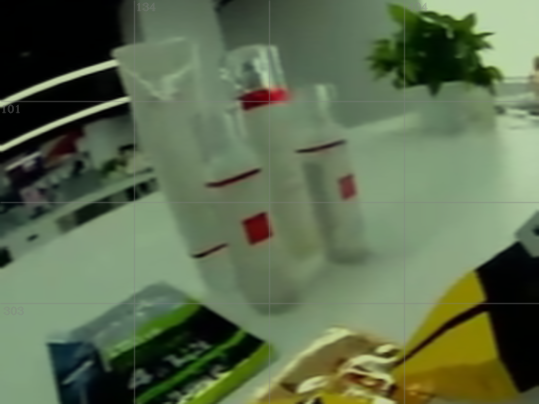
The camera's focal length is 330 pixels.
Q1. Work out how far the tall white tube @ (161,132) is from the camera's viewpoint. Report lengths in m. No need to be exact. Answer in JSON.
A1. {"result_m": 0.21}

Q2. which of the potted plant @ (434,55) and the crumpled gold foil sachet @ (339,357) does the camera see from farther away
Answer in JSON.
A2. {"result": "potted plant"}

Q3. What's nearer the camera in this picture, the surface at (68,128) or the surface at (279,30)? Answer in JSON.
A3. {"result": "surface at (279,30)"}

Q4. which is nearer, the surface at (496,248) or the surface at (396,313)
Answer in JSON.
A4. {"result": "surface at (396,313)"}

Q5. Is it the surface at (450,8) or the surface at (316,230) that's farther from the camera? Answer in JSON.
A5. {"result": "surface at (450,8)"}

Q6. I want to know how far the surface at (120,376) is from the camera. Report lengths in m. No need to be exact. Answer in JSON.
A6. {"result_m": 0.16}

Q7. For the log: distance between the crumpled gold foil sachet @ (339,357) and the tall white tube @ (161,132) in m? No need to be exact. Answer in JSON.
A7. {"result_m": 0.17}

